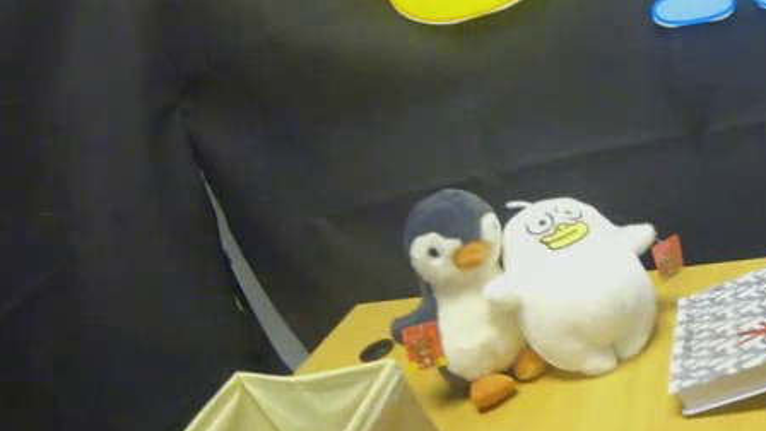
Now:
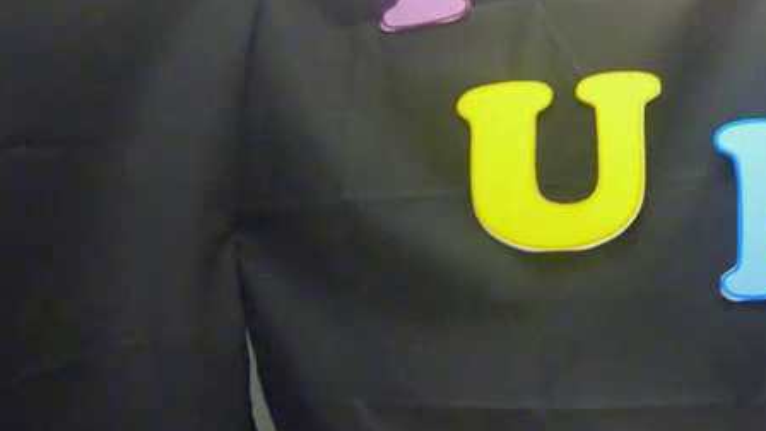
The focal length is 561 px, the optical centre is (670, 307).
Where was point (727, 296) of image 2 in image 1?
[661, 24]
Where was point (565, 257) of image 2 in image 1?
[487, 22]
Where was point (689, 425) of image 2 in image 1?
[640, 162]
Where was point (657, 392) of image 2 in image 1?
[607, 145]
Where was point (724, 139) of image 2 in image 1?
out of view
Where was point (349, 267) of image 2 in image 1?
[284, 94]
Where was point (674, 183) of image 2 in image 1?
out of view
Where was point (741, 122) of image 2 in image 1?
out of view
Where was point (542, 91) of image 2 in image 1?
out of view
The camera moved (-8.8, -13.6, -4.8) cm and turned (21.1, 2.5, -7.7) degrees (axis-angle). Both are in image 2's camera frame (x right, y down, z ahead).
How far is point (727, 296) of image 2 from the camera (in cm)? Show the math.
Same point in image 1: (661, 24)
Lens distortion: too large to triangulate
Depth ≈ 83.1 cm
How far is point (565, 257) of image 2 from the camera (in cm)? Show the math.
Same point in image 1: (487, 22)
Lens distortion: too large to triangulate
Depth ≈ 83.3 cm
